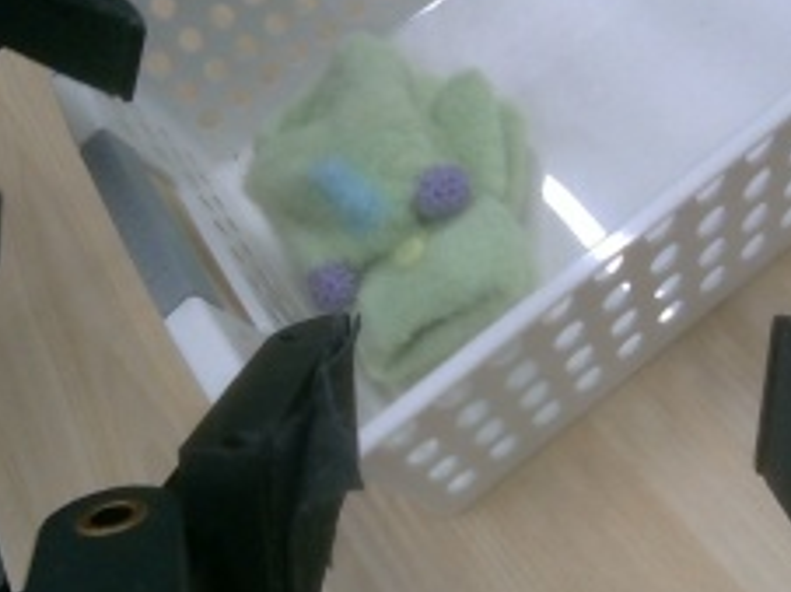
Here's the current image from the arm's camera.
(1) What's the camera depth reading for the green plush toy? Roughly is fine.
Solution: 226 mm
